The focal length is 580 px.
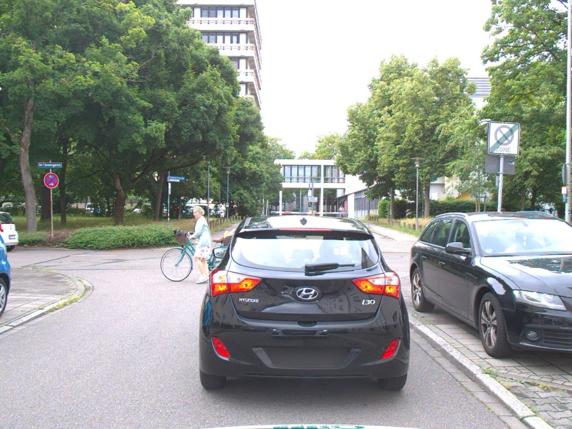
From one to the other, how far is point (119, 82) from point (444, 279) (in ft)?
62.8

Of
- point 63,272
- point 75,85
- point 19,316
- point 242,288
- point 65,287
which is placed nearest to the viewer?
point 242,288

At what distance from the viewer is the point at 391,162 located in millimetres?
43462

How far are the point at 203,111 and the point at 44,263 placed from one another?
13.0 meters

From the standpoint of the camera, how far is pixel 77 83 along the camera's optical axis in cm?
2218

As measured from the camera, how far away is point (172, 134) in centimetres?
2884

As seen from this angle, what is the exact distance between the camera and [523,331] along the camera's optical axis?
5.35m

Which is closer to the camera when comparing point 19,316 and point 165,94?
point 19,316

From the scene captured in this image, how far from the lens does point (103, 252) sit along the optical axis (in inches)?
866

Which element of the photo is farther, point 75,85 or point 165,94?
point 165,94

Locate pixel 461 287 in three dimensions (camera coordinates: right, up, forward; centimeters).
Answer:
(213, -84, 699)

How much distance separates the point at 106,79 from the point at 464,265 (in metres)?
20.1

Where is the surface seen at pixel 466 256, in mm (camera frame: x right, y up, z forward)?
(2108, -467, 6732)

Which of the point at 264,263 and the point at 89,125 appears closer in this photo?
the point at 264,263

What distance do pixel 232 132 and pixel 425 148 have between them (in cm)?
1764

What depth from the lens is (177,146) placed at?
2911 centimetres

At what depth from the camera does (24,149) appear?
24.4m

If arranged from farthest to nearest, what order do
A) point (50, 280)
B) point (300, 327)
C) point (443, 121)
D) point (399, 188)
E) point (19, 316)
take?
point (399, 188) > point (443, 121) > point (50, 280) > point (19, 316) > point (300, 327)

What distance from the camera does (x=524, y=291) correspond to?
5.53m

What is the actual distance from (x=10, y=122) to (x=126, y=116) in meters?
6.22

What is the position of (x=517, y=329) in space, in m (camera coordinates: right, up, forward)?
(2.18, -1.03, 5.43)

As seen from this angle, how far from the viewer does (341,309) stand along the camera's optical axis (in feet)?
14.7

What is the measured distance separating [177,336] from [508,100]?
26.7 metres
